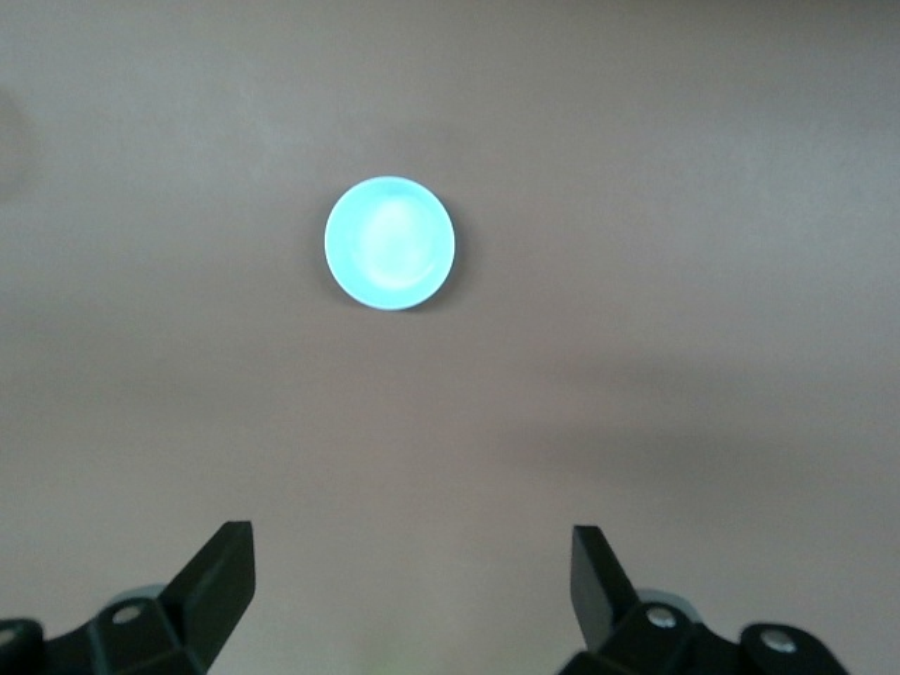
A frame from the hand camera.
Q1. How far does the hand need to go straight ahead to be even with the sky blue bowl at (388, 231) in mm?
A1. 391

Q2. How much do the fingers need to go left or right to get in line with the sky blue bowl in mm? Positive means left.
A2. 49

